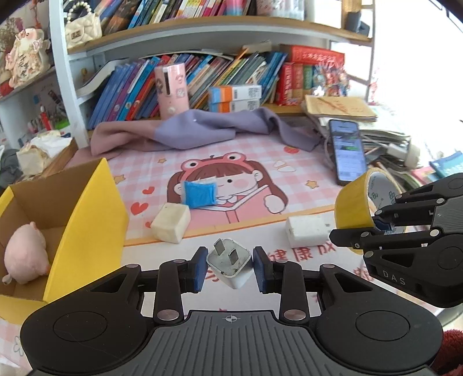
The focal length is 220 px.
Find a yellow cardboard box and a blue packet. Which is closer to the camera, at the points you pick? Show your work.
Yellow cardboard box: at (86, 219), depth ≈ 19.5 cm
Blue packet: at (200, 193), depth ≈ 33.6 cm
Depths: 19.5 < 33.6
Closer to the camera: yellow cardboard box
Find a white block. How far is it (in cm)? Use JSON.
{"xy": [308, 230], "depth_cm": 27.2}
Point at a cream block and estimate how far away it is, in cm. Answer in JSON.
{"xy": [171, 221], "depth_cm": 28.8}
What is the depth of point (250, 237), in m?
0.30
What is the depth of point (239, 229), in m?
0.31
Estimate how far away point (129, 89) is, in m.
0.53
